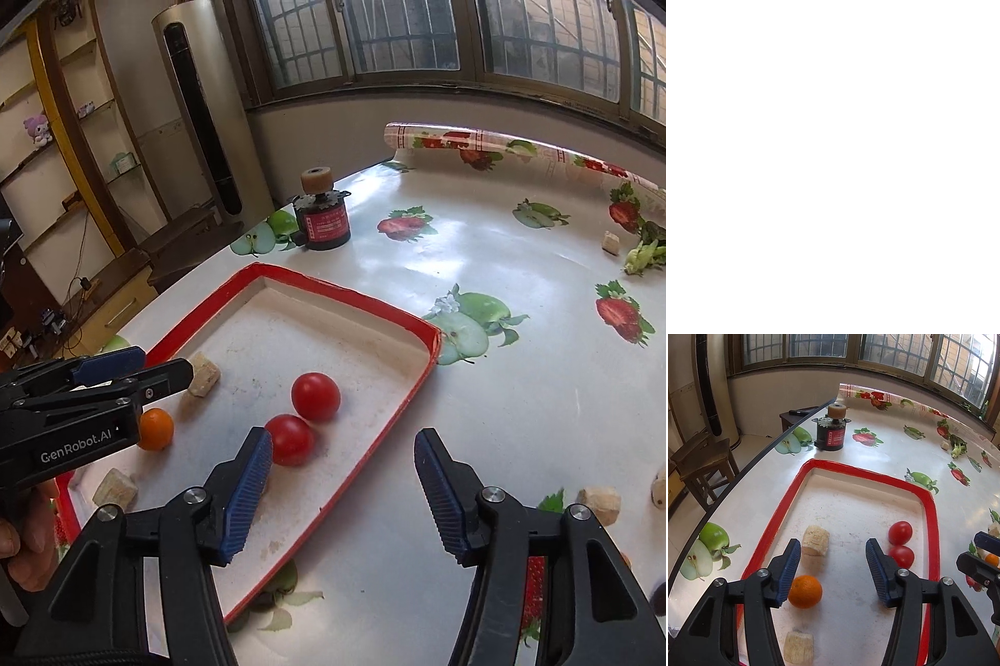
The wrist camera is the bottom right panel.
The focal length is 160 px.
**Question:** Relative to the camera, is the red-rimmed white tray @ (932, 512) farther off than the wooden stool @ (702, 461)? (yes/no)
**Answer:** no

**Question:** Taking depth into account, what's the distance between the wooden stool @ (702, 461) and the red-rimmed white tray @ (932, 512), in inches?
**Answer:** 43.2 inches

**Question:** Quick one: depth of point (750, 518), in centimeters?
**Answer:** 19.3 centimeters

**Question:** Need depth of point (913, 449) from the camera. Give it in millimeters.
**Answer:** 352 millimeters

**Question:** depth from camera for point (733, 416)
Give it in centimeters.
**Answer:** 149.1 centimeters

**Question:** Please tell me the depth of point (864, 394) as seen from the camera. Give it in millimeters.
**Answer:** 396 millimeters

